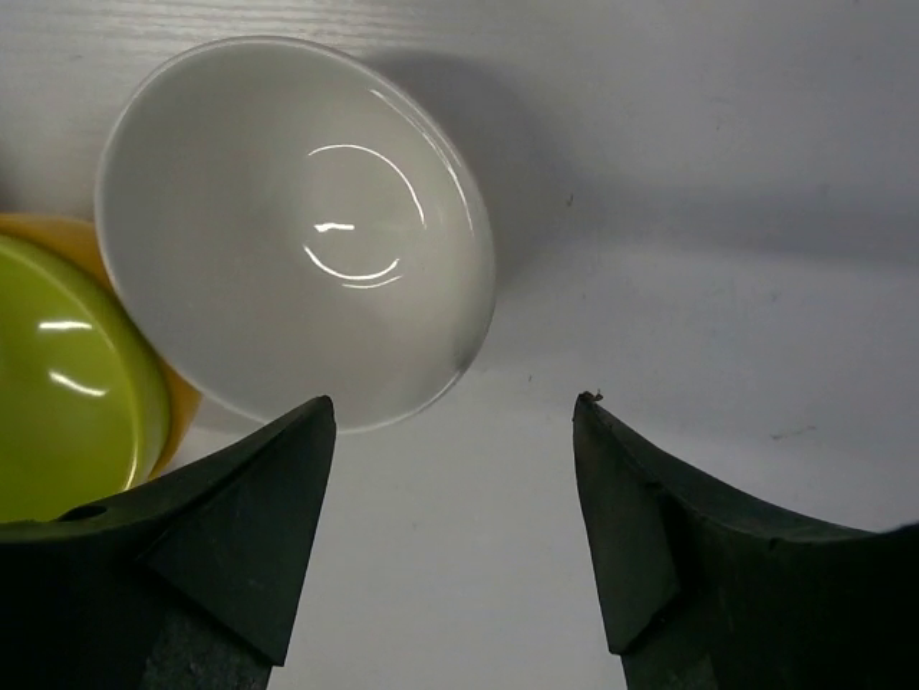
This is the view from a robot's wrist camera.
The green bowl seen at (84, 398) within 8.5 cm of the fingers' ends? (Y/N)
N
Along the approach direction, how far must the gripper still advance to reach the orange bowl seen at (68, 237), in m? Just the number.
0.049
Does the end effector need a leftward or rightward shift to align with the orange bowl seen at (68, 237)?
left
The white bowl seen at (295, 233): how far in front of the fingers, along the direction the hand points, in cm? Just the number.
8.6
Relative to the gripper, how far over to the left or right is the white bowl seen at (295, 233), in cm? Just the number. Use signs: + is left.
6.2
